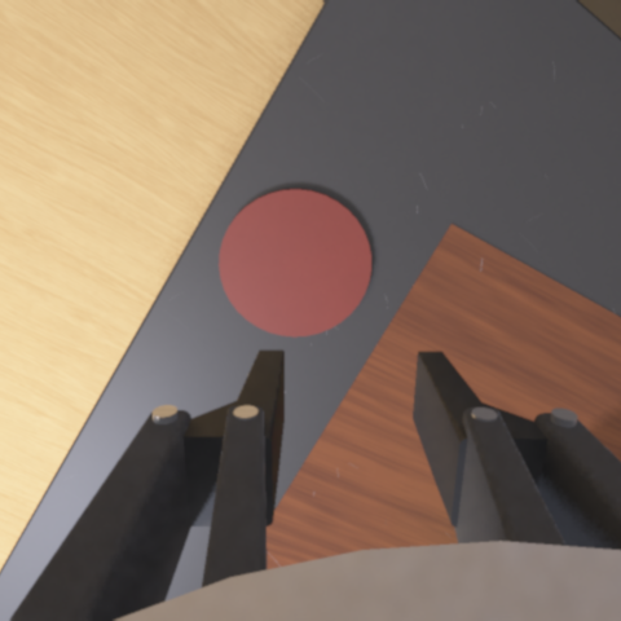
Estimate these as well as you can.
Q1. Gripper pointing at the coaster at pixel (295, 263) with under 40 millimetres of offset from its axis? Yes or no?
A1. yes

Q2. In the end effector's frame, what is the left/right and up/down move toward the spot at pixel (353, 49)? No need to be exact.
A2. right by 14 millimetres / up by 112 millimetres

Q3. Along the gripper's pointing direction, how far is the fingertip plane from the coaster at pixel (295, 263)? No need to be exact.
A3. 217 millimetres

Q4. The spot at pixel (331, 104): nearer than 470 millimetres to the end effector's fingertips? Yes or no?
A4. yes

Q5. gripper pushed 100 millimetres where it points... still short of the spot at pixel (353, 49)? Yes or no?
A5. yes

